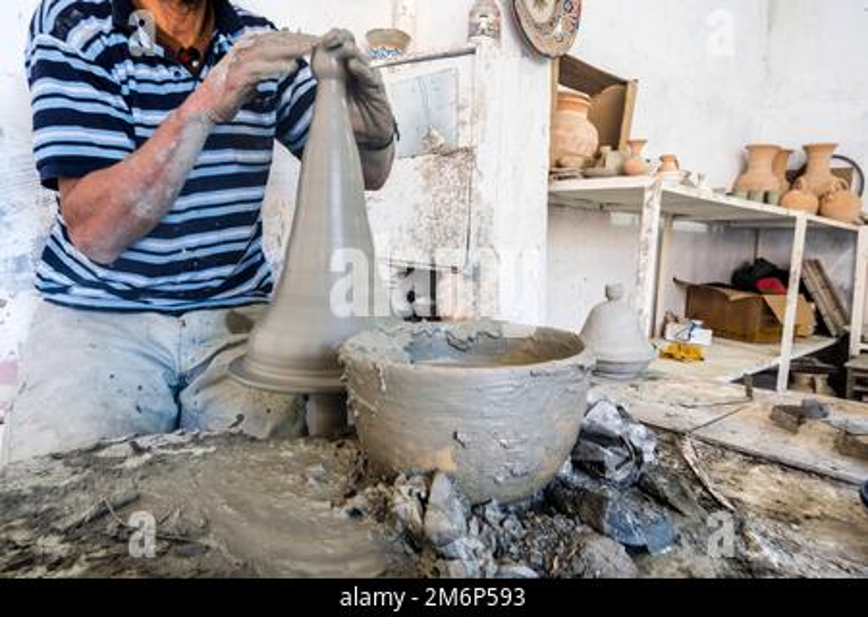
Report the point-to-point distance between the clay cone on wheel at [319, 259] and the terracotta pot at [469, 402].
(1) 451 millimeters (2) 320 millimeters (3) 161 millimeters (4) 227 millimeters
(2) 320 millimeters

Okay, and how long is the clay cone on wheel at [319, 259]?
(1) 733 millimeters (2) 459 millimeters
(2) 459 millimeters

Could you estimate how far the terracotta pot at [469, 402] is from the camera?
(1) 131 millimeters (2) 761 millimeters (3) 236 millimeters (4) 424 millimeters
(2) 761 millimeters

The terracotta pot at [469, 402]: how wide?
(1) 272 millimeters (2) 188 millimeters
(1) 272 millimeters

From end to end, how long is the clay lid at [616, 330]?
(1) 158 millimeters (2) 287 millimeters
(1) 158 millimeters

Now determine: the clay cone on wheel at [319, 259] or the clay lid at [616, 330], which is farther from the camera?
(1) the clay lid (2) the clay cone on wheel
(1) the clay lid

